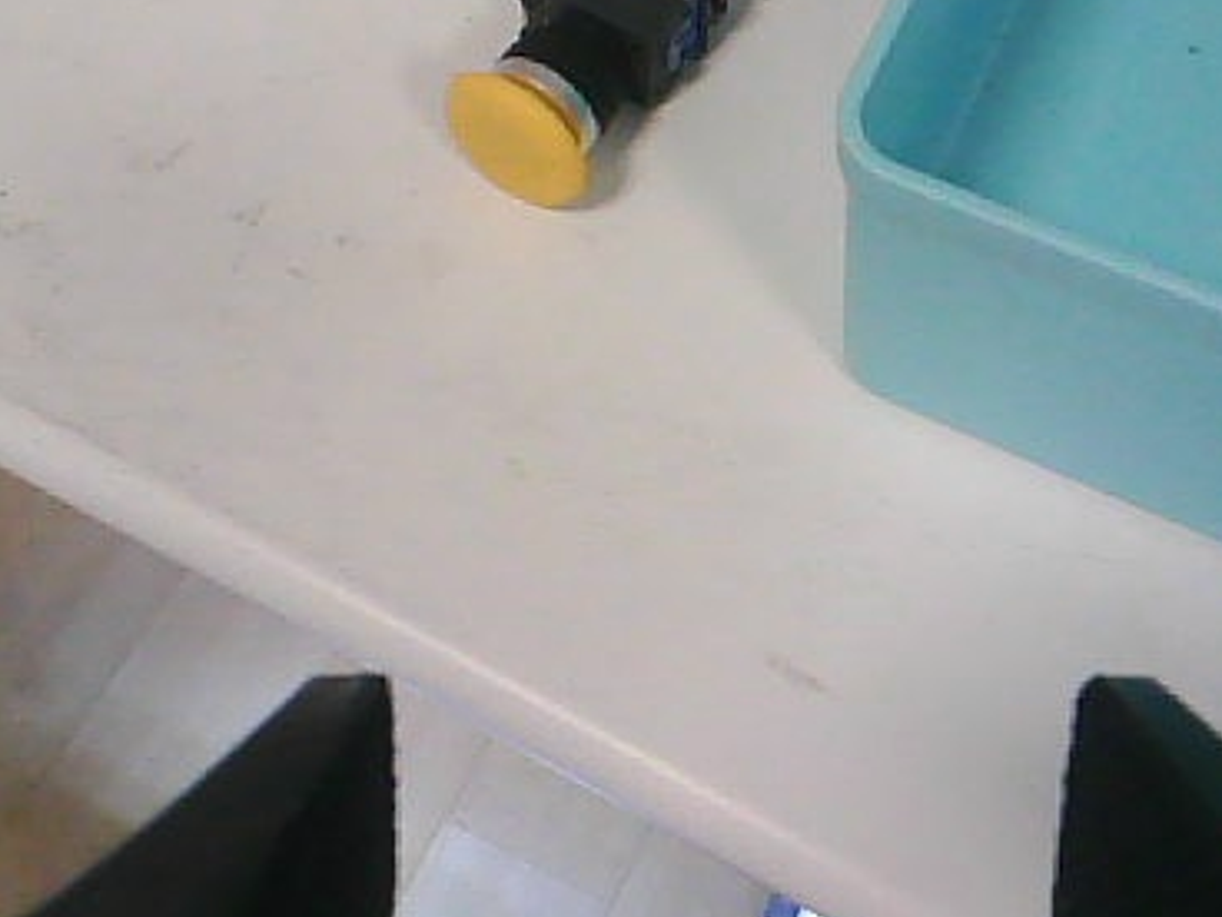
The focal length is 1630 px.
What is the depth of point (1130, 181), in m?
0.401
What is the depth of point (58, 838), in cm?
108.3
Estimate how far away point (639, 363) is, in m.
0.376
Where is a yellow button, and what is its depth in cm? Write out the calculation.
Location: (519, 137)
Opposite edges: (449, 86), (589, 188)
Apparent size = sqrt((589 - 449)**2 + (188 - 86)**2) = 173 px
True size ~ 3.9 cm
Distance from the camera = focal length * true size / apparent size = 1630 * 3.9 / 173 = 36.7 cm
